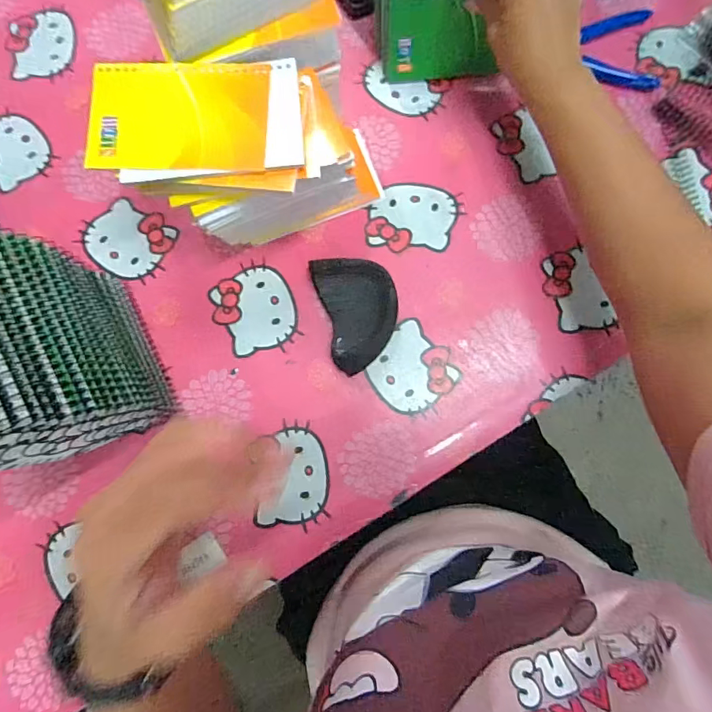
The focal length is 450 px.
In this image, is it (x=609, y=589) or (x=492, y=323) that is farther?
(x=492, y=323)

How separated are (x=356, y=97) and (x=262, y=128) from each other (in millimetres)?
175

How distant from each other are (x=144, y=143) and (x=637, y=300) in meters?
0.37

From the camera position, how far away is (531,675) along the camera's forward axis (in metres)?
0.22

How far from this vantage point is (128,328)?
38.3 centimetres

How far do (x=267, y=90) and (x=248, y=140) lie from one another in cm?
3.9

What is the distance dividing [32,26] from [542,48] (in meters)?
0.52

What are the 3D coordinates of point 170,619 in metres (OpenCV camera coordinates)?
(-0.069, 0.098, 0.167)

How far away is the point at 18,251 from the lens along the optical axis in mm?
284

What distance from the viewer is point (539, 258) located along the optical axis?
420 millimetres

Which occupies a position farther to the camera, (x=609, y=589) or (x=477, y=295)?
(x=477, y=295)

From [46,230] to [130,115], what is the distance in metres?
0.18

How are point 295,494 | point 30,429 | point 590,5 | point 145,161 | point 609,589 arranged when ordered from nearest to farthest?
point 30,429 < point 609,589 < point 145,161 < point 295,494 < point 590,5

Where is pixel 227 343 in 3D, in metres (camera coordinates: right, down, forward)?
(-0.118, -0.011, 0.413)

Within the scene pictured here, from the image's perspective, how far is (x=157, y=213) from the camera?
1.425ft

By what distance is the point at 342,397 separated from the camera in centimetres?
40.4

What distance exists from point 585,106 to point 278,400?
341mm

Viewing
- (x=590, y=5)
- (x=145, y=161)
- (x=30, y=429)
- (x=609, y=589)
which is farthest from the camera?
(x=590, y=5)

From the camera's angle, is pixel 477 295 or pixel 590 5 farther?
pixel 590 5

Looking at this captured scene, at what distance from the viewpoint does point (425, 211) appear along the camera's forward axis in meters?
0.43

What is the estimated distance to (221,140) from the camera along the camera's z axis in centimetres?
32.1

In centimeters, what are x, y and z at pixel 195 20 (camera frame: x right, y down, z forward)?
(-10.8, -22.6, 30.2)

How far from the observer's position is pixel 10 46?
47.0cm
